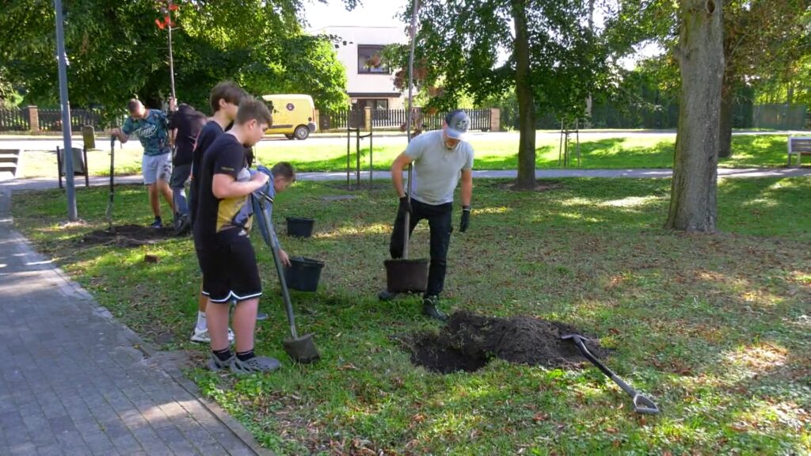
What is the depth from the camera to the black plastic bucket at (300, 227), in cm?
927.3
